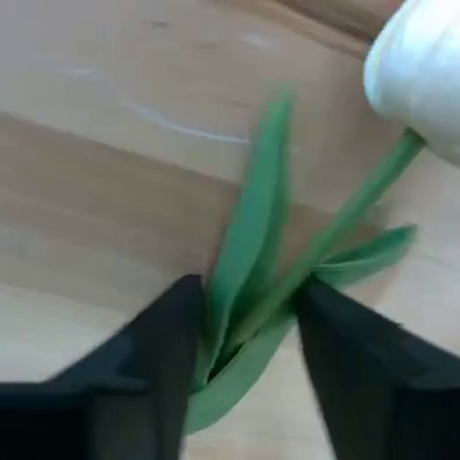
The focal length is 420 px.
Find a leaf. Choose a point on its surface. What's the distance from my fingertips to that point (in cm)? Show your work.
Where the fingertips would meet: pixel (255, 297), depth: about 10.9 cm
Leaf: pixel (362, 261), depth: about 9.8 cm
Ahead = object depth - fingertip depth = 9.8 - 10.9 = -1.1 cm
Right of the fingertips: about 2.4 cm
Down from the fingertips: about -1.0 cm
Straight-line distance = sqrt(ahead^2 + right^2 + down^2) = sqrt((-1.1)^2 + 2.4^2 + (-1.0)^2) = 2.8 cm
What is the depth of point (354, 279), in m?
0.102
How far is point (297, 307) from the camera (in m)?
0.105
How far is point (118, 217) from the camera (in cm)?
10.1
